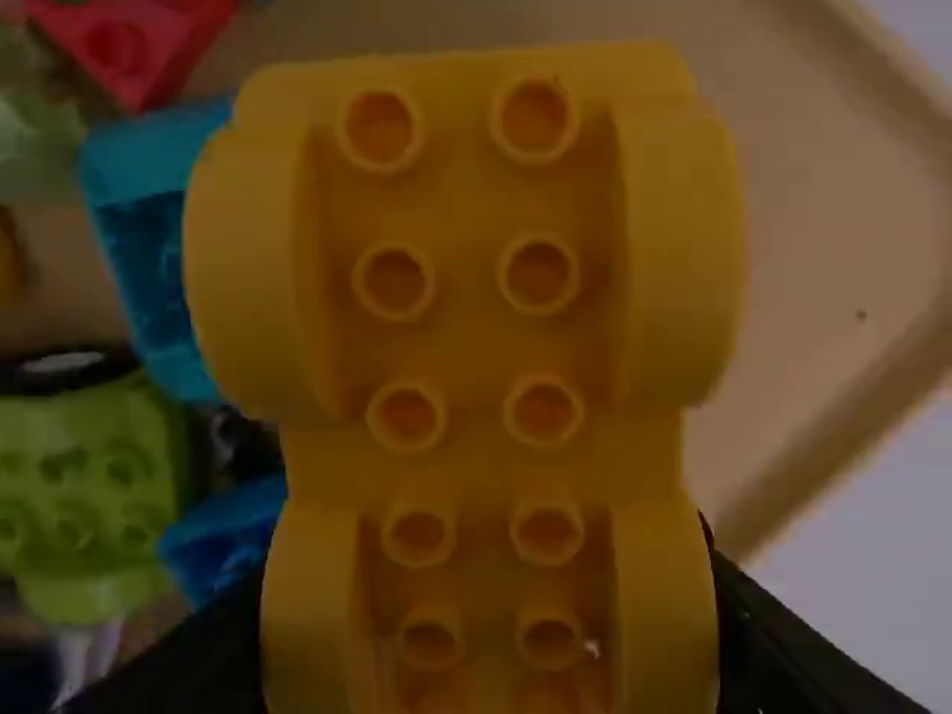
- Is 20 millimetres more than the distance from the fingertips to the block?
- No
